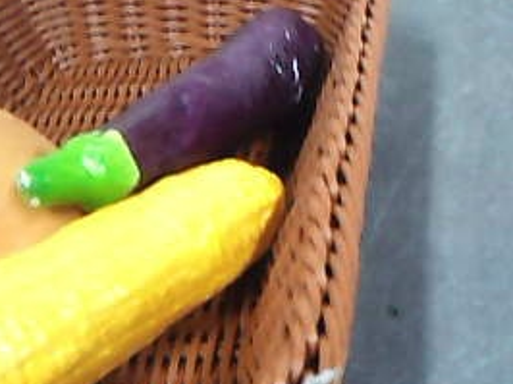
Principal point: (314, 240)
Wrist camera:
How is the yellow vegetable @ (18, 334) positioned relative to the camera? Give its x, y, z in millimeters, where the axes are x forward, y right, z down.
Answer: 218, -74, 24
What are the coordinates, in millimeters, of the eggplant in a camera-centered frame with axes x forward, y right, z down?
Answer: 304, -21, -55
